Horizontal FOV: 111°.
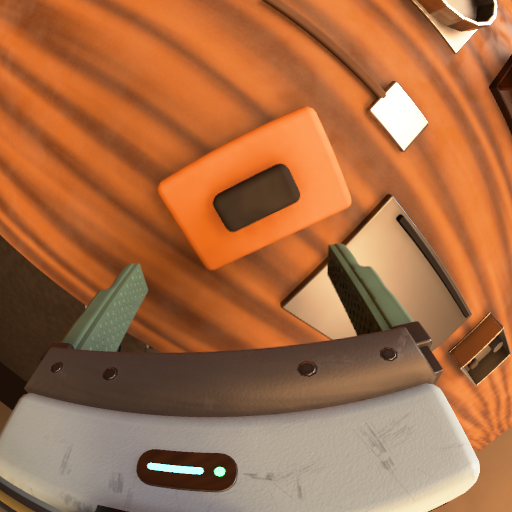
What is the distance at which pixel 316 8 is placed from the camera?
15.0 centimetres

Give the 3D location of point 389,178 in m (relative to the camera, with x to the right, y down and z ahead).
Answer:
(0.126, -0.073, 0.221)

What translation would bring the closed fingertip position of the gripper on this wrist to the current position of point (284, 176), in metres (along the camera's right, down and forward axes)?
(0.033, -0.061, 0.020)

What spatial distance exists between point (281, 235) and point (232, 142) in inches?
3.28

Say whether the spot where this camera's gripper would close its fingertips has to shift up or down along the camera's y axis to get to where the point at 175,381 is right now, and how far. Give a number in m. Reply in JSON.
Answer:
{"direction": "down", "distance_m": 0.022}

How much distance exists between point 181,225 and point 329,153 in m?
0.13

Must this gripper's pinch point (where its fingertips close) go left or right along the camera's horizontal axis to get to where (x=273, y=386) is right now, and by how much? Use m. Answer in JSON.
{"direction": "right", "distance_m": 0.017}

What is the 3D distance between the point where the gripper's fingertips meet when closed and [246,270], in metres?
0.11

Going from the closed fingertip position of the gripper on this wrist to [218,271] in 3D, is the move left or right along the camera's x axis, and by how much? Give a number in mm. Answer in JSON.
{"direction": "left", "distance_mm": 24}

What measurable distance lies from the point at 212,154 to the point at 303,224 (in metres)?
0.09

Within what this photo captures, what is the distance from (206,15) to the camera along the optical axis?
0.15 metres

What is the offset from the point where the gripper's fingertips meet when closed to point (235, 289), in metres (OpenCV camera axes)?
(-0.008, 0.027, 0.119)

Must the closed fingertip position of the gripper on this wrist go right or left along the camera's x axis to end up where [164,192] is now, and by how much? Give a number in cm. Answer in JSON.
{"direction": "left", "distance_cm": 5.8}

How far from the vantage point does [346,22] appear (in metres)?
0.15

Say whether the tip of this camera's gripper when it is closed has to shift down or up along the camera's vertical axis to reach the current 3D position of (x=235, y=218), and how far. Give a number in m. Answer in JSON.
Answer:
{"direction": "up", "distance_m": 0.034}

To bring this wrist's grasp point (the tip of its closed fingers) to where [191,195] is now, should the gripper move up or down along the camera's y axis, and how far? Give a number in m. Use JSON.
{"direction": "up", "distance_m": 0.054}

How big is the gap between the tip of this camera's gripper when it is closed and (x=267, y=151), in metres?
0.09

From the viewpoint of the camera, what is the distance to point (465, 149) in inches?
8.02

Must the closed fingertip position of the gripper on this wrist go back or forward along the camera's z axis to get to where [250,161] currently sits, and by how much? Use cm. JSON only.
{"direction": "forward", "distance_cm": 3.4}

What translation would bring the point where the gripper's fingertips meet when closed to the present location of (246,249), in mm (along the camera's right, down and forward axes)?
(6, -13, 66)
